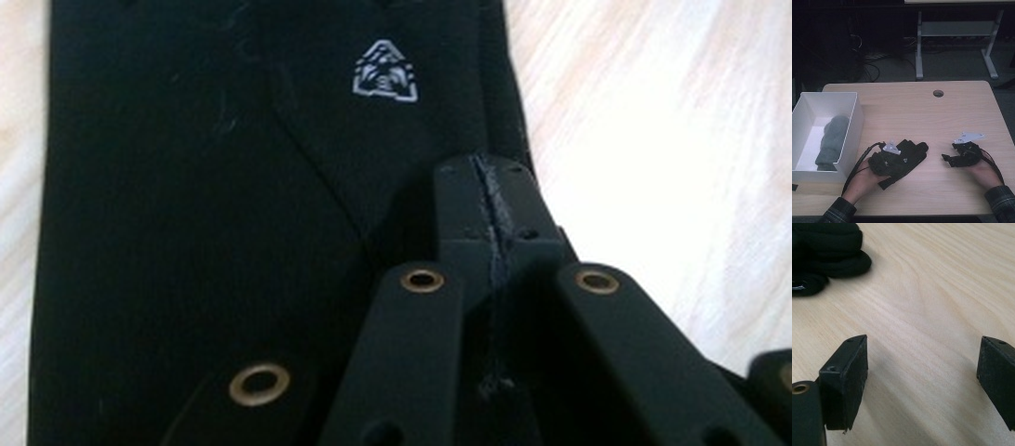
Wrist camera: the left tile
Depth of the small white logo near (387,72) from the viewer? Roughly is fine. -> 12 centimeters or so.
